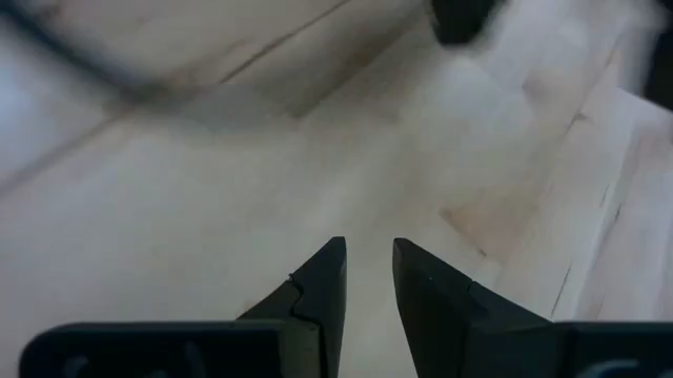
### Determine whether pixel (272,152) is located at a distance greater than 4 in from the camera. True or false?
True.

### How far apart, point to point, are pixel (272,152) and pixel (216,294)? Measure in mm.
71

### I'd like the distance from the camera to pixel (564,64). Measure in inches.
10.9

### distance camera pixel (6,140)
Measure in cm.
13.7

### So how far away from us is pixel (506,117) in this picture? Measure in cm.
23.0

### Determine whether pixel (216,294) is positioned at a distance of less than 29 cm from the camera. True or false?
True.

